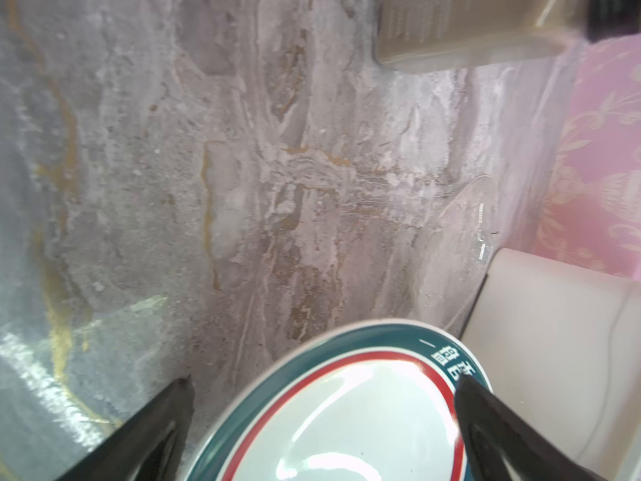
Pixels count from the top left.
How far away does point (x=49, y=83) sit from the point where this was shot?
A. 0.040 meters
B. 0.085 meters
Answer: B
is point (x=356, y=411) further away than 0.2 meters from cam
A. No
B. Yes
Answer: A
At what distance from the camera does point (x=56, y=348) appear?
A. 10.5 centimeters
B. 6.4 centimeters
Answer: A
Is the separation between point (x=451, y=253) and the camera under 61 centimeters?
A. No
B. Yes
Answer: B
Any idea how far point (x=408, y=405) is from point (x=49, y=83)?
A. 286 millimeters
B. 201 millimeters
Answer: B
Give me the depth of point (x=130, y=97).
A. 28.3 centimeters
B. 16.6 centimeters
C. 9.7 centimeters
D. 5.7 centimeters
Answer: C
